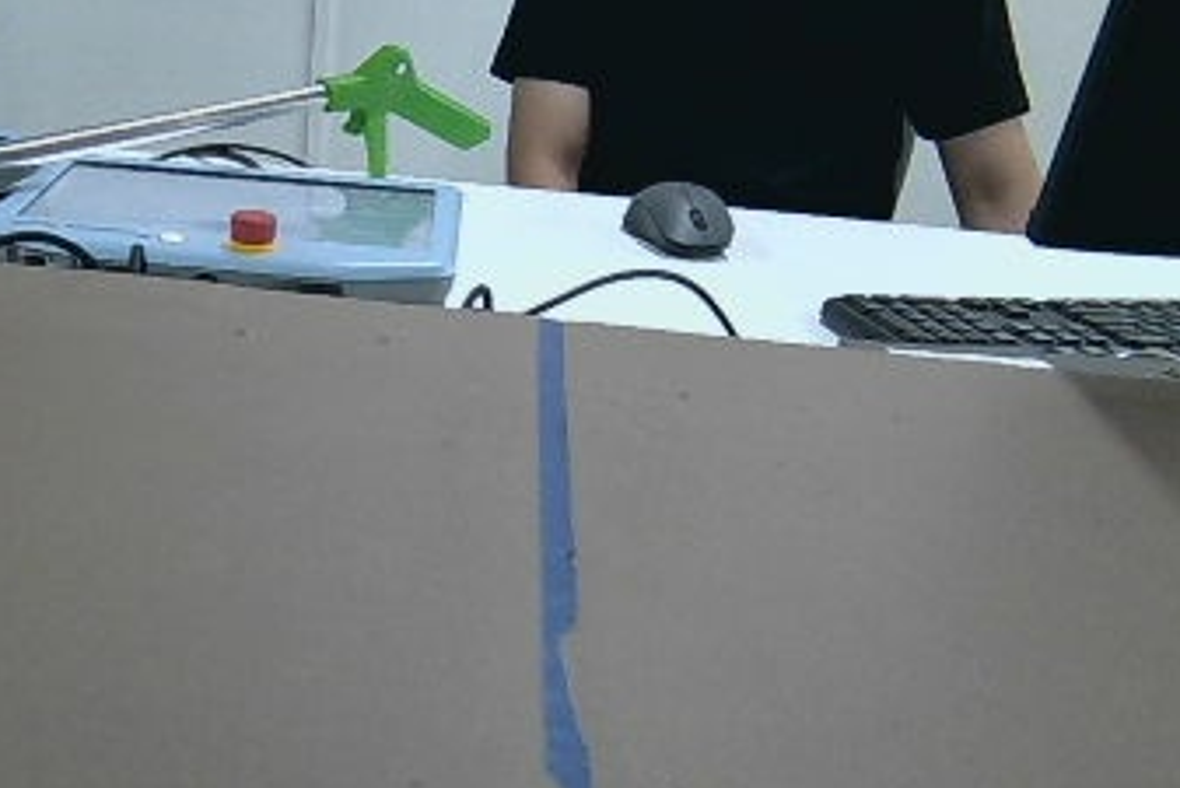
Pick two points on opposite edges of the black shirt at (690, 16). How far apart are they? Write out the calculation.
Actual span: about 49.5 cm
Edge pixels: (513, 13), (1011, 24)
Span in pixels = sqrt((1011 - 513)^2 + (24 - 13)^2) = 498 px
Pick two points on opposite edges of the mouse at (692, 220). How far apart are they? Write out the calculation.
Actual span: about 7.7 cm
Edge pixels: (625, 220), (730, 220)
Span in pixels = 730 - 625 = 105 px
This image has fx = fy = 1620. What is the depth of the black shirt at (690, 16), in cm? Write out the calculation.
Distance = focal length * actual span / span in pixels = 1620 * 49.5 / 498 = 161.0 cm
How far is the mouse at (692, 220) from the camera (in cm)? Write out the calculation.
Distance = focal length * actual span / span in pixels = 1620 * 7.7 / 105 = 118.8 cm
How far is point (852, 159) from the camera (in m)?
1.647
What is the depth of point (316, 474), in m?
0.503
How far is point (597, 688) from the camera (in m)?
0.398
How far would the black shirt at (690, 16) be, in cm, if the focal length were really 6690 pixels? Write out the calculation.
Distance = focal length * actual span / span in pixels = 6690 * 49.5 / 498 = 665.0 cm
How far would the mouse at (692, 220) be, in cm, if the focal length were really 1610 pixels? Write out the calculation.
Distance = focal length * actual span / span in pixels = 1610 * 7.7 / 105 = 118.1 cm
